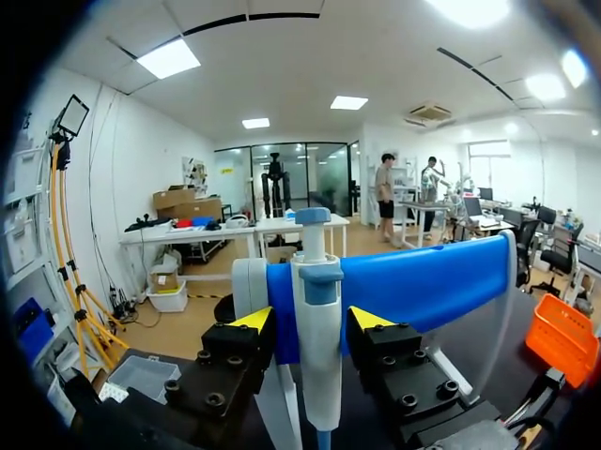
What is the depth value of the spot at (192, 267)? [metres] 2.603
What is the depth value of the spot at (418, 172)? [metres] 4.393
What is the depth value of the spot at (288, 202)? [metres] 3.060
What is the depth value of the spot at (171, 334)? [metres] 1.221
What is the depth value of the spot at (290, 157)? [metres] 5.475
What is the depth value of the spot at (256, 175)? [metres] 5.461
